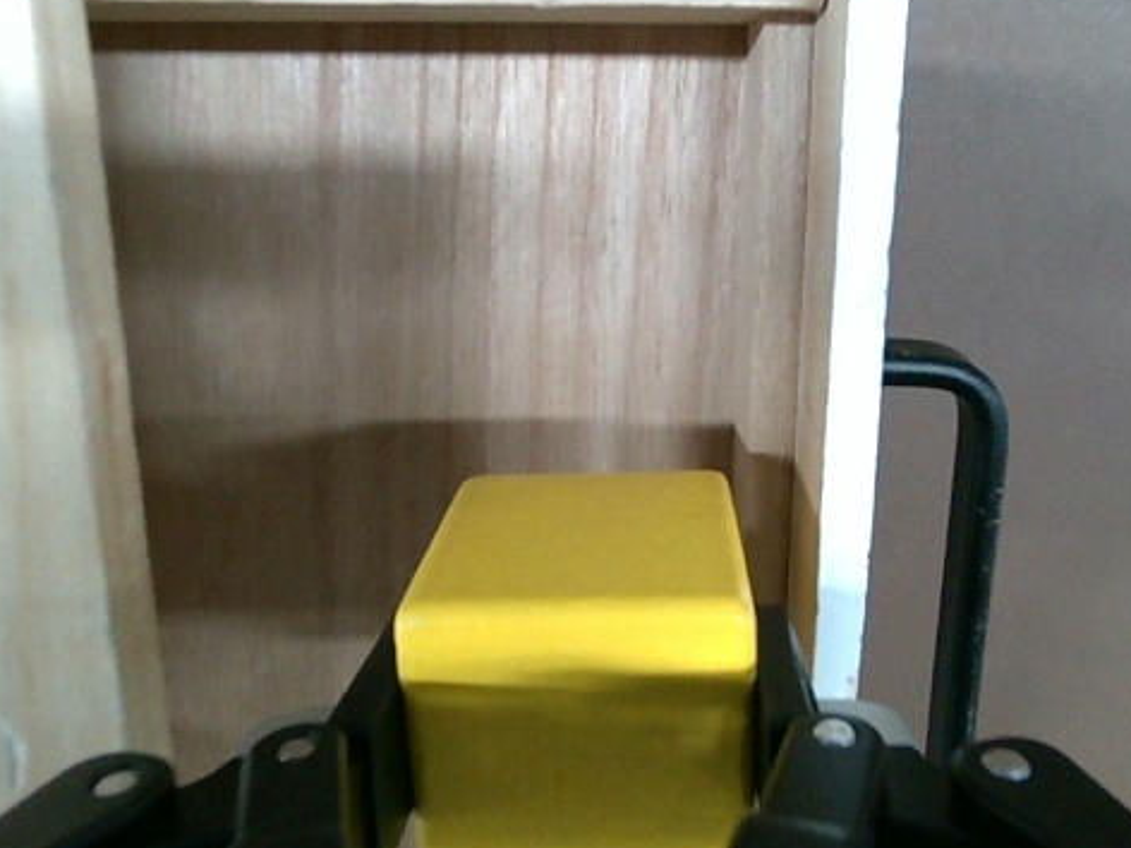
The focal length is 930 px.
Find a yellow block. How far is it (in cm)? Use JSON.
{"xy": [578, 619], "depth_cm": 12.5}
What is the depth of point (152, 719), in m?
0.15
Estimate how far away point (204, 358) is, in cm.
19.6
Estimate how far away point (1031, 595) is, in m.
0.36
